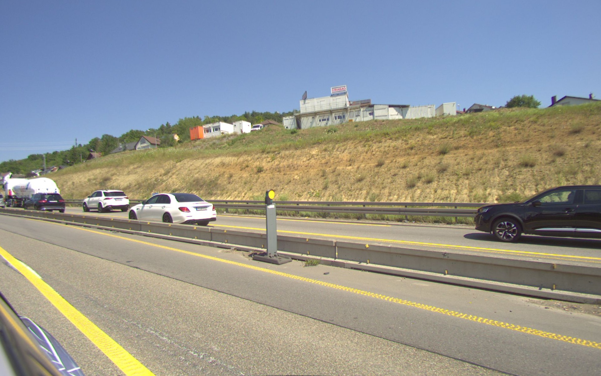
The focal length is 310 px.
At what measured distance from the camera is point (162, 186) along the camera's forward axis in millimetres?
37070

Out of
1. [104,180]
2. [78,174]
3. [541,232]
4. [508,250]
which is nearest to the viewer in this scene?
[508,250]

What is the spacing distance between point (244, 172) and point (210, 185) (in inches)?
147

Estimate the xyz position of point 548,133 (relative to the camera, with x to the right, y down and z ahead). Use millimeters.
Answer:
(14644, -2981, 18107)

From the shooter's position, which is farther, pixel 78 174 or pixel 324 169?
pixel 78 174

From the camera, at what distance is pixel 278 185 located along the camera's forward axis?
25.6m

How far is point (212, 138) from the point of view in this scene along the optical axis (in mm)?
65599

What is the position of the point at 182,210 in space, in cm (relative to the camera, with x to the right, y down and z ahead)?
(-435, 87, 1195)

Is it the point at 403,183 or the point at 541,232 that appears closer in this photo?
the point at 541,232

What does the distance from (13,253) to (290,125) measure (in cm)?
5514

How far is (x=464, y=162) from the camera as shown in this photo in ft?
61.8

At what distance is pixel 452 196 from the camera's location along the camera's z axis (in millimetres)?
16687

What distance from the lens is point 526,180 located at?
1560 centimetres

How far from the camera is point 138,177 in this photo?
150 feet

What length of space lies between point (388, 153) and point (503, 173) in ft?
26.5

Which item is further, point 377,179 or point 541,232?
point 377,179

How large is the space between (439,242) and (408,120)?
40942 millimetres

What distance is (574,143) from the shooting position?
16.6 m

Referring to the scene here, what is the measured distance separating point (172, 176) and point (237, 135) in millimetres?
20331

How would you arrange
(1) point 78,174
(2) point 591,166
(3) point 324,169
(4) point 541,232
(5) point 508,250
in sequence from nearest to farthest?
(5) point 508,250 → (4) point 541,232 → (2) point 591,166 → (3) point 324,169 → (1) point 78,174

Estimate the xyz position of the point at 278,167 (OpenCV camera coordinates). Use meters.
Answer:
(-1.59, -1.70, 28.52)

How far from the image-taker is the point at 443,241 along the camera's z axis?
8966 millimetres

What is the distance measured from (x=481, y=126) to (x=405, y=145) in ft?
16.4
